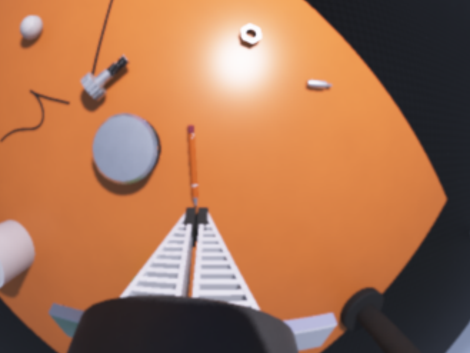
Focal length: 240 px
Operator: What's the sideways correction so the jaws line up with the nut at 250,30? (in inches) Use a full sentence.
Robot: The lateral shift required before the jaws line up with the nut at 250,30 is 2.4 inches to the right.
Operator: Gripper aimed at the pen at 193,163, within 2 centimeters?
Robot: No.
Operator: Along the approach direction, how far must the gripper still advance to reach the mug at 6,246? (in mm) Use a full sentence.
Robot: The mug at 6,246 lies ahead of the gripper tips, along the gripper axis, by 60 millimeters.
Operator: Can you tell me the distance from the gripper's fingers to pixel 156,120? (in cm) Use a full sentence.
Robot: From the fingertips, the distance to pixel 156,120 comes to 19.7 centimeters.
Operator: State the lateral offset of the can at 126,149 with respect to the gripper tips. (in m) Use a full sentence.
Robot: Compared with the fingertips, the can at 126,149 sits off to the side by 0.093 meters to the left.
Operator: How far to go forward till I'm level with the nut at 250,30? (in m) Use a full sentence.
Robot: Looking down the gripper's axis, the fingertips are behind the nut at 250,30 by 0.230 meters.
